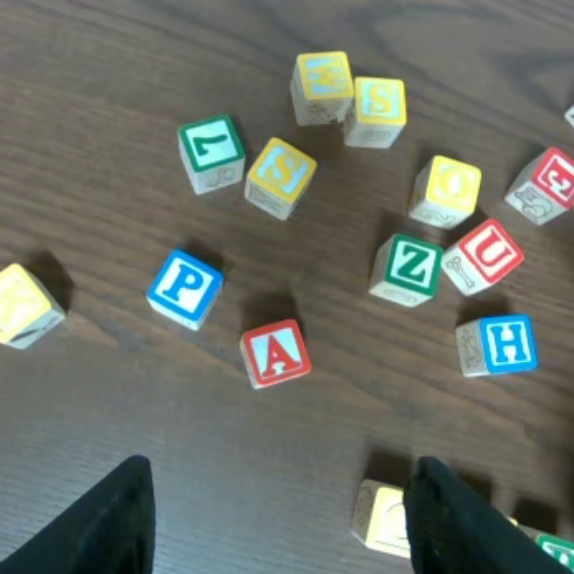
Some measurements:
- Would a 10 centimetres advance of the TCP along its approach vector fall short of the yellow cube at pixel (444, 199)?
- Yes
- Which way must you shift to be aligned with the block at pixel (14, 305): left or right?
- Left
- Estimate how far the yellow cube at pixel (444, 199) sits to the left or right of the gripper tips. (in cm) No need to be exact. Spell it out.
- Right: ten centimetres
- How far to go forward till I'm level with the block at pixel (14, 305) (cm)? No need to be exact. Spell it out.
- Seventeen centimetres
